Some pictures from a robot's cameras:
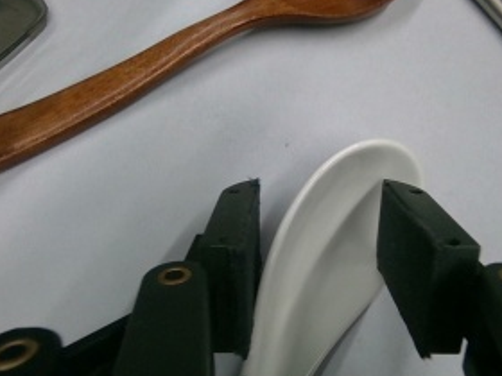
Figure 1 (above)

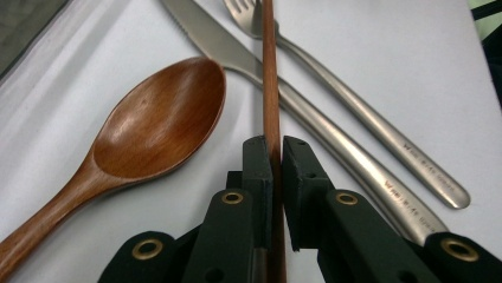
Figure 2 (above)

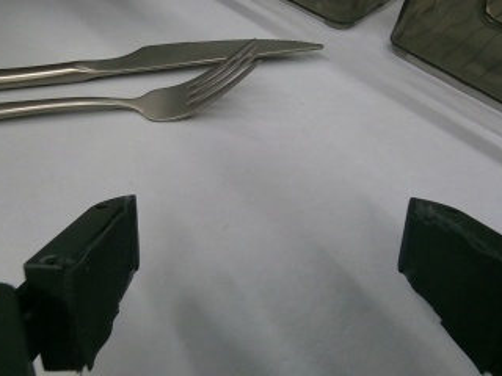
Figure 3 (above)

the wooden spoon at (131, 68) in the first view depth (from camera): 13 centimeters
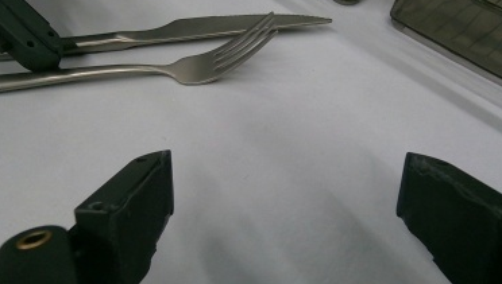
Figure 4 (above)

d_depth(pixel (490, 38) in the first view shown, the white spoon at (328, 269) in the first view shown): 5 centimeters
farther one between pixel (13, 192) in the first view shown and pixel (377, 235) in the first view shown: pixel (13, 192) in the first view shown
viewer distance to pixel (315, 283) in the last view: 10 centimeters
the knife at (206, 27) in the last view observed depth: 18 centimeters
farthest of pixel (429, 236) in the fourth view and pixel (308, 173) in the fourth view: pixel (308, 173) in the fourth view
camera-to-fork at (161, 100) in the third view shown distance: 16 centimeters
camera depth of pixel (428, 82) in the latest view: 15 centimeters
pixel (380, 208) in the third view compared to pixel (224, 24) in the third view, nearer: pixel (380, 208) in the third view
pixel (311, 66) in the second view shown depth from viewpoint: 14 centimeters
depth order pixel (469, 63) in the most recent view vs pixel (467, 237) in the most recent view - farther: pixel (469, 63) in the most recent view
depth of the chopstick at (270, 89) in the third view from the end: 12 centimeters
